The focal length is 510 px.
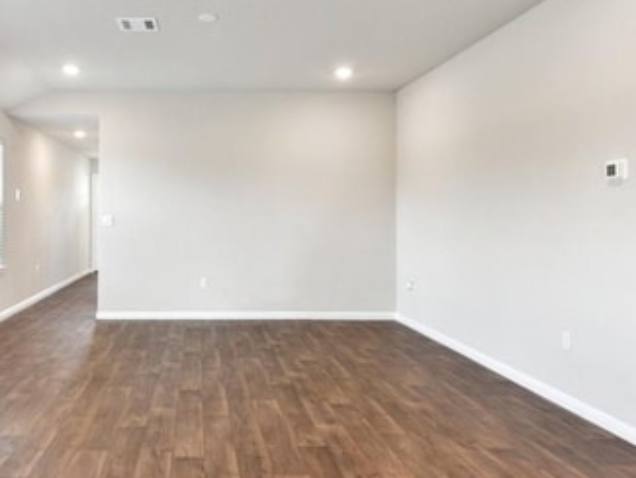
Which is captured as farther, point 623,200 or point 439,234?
point 439,234

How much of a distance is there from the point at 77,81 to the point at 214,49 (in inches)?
70.6

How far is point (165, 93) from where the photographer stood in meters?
5.49

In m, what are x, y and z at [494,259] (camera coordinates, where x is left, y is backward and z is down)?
(-1.26, -4.34, 0.14)

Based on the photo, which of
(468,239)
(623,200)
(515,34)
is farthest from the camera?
(468,239)

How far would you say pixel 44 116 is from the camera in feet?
17.7

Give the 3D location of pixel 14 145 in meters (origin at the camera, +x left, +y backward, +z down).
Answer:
(3.64, -5.47, -1.11)

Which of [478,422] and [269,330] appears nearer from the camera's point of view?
[478,422]

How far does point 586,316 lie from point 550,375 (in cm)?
53

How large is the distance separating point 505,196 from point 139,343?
3265 mm

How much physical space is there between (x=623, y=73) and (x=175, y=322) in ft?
14.3

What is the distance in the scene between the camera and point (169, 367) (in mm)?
3959

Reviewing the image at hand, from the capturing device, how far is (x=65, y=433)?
265 cm

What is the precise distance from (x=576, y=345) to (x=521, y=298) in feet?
1.74

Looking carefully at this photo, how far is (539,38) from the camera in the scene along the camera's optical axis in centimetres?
375

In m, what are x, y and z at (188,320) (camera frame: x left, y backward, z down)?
(1.48, -5.63, 0.91)

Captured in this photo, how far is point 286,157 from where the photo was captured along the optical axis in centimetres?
584

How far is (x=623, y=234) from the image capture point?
10.5 feet

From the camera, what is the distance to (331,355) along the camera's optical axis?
15.1 feet

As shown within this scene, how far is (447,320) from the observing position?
5139 mm

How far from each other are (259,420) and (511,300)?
82.4 inches

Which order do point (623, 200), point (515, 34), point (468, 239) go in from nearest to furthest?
point (623, 200)
point (515, 34)
point (468, 239)

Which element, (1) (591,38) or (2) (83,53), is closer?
(1) (591,38)
